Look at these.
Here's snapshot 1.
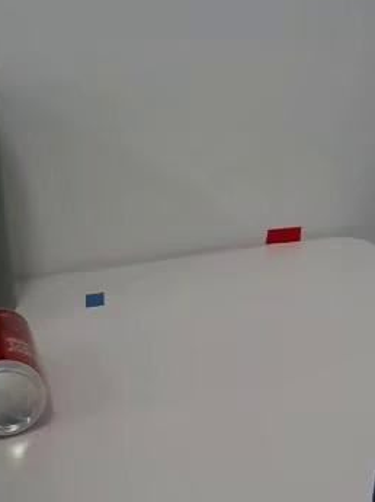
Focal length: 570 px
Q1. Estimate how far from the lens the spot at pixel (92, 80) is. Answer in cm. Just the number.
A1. 62.8

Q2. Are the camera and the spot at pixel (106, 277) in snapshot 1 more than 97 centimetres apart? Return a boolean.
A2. false

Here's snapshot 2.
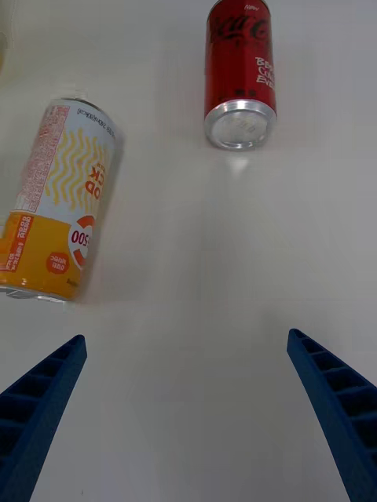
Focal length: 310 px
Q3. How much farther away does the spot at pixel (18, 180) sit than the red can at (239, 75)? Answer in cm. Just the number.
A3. 3.7

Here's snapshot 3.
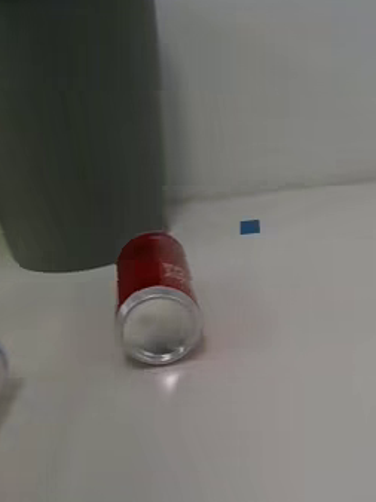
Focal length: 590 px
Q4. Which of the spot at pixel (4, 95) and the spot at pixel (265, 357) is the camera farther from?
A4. spot at pixel (4, 95)

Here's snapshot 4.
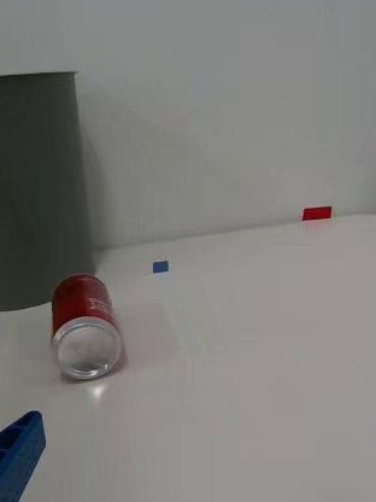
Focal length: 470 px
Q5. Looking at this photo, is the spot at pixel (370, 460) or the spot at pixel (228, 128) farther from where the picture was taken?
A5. spot at pixel (228, 128)

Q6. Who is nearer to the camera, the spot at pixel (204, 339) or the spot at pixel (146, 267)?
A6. spot at pixel (204, 339)

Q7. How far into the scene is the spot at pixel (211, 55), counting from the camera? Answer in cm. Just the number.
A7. 61.7

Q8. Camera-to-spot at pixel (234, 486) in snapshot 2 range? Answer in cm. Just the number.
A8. 18.4

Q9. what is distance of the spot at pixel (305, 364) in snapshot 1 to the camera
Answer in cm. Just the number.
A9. 41.8

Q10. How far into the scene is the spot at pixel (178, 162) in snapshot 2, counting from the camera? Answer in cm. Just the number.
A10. 24.8

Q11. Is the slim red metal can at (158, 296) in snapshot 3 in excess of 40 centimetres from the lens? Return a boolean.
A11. false

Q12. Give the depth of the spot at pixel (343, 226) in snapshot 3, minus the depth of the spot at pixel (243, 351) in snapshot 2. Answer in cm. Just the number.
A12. 33.2

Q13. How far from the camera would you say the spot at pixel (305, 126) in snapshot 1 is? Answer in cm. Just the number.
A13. 68.8

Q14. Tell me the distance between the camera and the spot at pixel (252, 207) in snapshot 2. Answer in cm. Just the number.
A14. 23.6

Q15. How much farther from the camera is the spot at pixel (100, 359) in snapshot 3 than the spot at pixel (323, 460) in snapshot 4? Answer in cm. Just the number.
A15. 11.8

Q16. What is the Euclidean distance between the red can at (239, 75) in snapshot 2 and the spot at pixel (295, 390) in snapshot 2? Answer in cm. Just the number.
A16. 21.4

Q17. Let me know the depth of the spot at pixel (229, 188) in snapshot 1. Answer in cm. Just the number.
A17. 69.3

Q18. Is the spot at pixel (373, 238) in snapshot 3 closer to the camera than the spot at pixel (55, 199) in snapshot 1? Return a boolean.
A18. true

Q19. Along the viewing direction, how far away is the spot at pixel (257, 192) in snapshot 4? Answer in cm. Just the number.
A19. 68.8

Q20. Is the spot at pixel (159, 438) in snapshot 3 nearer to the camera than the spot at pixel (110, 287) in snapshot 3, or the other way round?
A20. spot at pixel (159, 438) in snapshot 3

